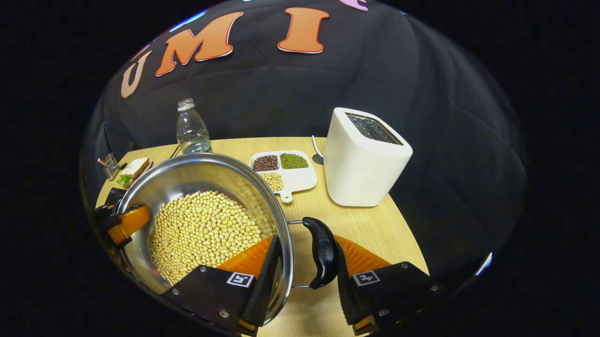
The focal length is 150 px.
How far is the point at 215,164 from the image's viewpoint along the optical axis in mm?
180

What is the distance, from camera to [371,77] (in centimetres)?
43.6

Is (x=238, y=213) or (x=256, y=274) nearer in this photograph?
(x=256, y=274)

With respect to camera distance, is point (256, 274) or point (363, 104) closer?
point (256, 274)

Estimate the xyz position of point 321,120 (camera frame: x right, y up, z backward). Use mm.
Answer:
(88, 243, -589)

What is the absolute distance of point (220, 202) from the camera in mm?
205

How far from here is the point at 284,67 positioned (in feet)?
1.31

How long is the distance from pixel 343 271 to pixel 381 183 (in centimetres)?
20.3

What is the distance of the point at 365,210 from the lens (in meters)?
0.28

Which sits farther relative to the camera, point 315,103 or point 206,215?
point 315,103

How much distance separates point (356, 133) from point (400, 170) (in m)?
0.10

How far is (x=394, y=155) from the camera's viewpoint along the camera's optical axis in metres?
0.20

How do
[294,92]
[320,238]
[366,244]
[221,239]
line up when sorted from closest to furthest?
1. [320,238]
2. [221,239]
3. [366,244]
4. [294,92]

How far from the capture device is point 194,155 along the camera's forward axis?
0.18 metres

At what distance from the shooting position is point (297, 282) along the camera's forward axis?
0.16 meters

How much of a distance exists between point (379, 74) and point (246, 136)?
2.081 feet

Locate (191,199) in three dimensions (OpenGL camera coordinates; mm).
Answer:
(-183, -51, -200)

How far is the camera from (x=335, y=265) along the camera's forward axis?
0.307 ft

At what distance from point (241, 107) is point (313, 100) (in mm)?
278

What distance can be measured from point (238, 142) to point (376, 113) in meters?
0.58

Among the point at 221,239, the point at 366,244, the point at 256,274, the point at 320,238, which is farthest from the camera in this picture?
the point at 366,244

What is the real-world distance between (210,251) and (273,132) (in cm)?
54.0

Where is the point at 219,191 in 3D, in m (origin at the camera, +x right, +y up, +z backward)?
(-0.130, -0.034, -0.213)
